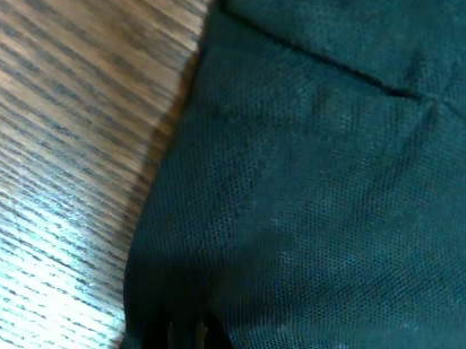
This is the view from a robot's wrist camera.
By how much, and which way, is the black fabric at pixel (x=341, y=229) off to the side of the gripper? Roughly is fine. right: 4 cm
